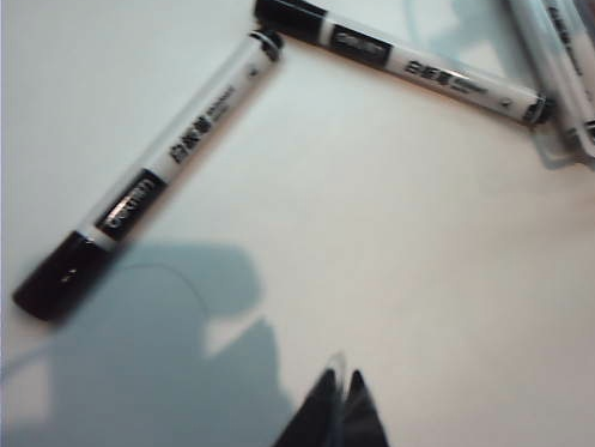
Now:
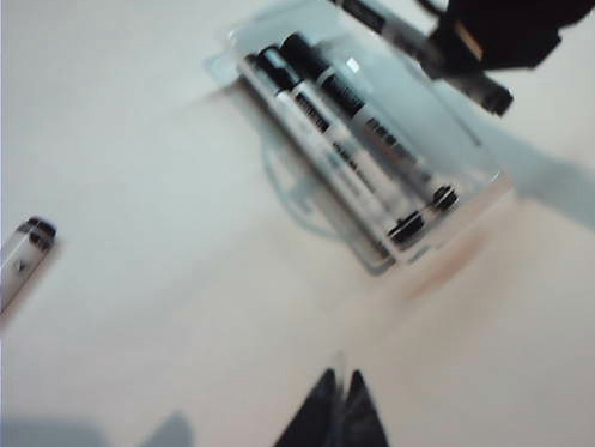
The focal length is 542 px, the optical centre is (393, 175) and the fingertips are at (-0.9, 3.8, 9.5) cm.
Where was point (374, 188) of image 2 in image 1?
[581, 71]
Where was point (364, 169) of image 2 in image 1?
[576, 47]
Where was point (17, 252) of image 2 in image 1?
[250, 57]
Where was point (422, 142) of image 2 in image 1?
out of view
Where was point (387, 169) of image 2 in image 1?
out of view
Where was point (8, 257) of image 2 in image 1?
[241, 60]
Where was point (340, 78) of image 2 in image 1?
out of view
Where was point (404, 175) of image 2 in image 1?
out of view
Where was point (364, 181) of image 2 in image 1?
[572, 60]
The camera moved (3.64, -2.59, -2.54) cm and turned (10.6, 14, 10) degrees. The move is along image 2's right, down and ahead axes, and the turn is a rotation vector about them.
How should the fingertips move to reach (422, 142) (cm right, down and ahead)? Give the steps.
In image 1: out of view, so can't triangulate
Estimated depth ≈ 35.2 cm
Right of the camera = (x − centre x) × depth / focal length = (422 − 393) × 35.2 / 542 = 1.9 cm
Down from the camera = (y − centre y) × depth / focal length = (142 − 175) × 35.2 / 542 = -2.1 cm
Offset = (right, down, depth) − fingertips = (1.9, -2.1, 35.2) − (-0.9, 3.8, 9.5) = (2.8, -5.9, 25.7) cm
Between the fingers? no
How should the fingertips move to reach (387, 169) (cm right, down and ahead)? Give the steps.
In image 1: out of view, so can't triangulate
Estimated depth ≈ 32.1 cm
Right of the camera = (x − centre x) × depth / focal length = (387 − 393) × 32.1 / 542 = -0.4 cm
Down from the camera = (y − centre y) × depth / focal length = (169 − 175) × 32.1 / 542 = -0.4 cm
Offset = (right, down, depth) − fingertips = (-0.4, -0.4, 32.1) − (-0.9, 3.8, 9.5) = (0.5, -4.2, 22.6) cm
Between the fingers? no
